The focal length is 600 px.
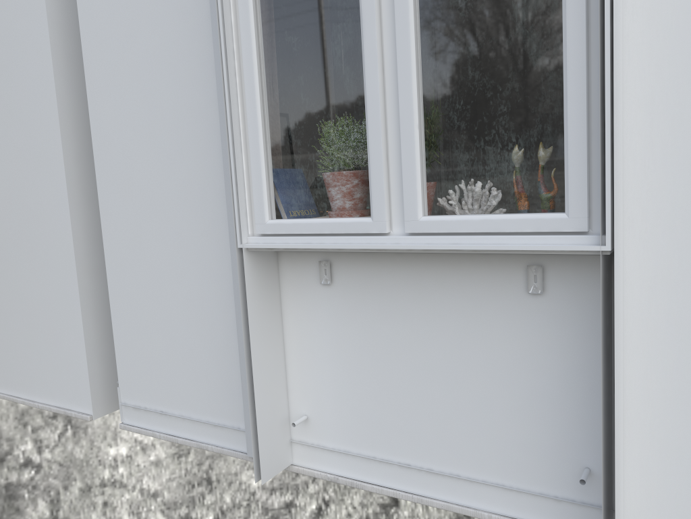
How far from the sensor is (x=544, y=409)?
1.62 m

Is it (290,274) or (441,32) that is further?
(290,274)

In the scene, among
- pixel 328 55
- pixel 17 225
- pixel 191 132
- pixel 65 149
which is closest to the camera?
pixel 328 55

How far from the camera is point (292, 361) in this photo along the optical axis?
6.76ft

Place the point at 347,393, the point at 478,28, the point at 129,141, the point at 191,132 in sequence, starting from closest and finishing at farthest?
the point at 478,28
the point at 347,393
the point at 191,132
the point at 129,141

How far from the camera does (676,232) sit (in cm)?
138

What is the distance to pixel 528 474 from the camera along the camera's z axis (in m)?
1.67

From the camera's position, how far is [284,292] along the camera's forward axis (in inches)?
80.3

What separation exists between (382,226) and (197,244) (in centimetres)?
87

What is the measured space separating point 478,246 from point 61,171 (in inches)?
76.6

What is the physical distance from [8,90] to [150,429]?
1.65 metres

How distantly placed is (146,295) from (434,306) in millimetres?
1249

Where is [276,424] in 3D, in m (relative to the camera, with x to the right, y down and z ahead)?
(-0.24, 0.57, 2.04)

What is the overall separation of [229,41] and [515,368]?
4.18ft

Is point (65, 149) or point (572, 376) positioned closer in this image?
point (572, 376)

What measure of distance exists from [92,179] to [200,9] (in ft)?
3.36

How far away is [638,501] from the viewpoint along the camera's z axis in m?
1.50

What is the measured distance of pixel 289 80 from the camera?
1773 mm

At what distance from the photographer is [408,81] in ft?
5.10

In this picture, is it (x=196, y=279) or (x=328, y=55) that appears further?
(x=196, y=279)

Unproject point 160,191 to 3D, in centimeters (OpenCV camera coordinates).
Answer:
(-70, -25, 228)

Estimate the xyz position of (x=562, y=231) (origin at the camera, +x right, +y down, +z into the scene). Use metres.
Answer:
(0.51, -0.06, 1.40)

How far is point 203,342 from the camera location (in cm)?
228
